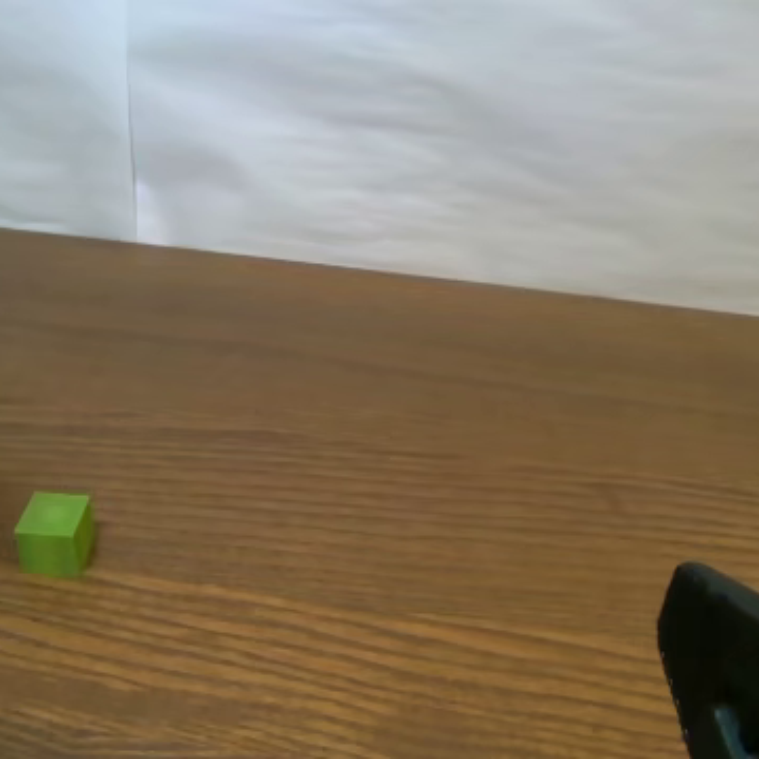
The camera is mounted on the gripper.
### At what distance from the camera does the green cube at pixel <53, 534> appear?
30.5cm

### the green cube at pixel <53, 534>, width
3.3cm

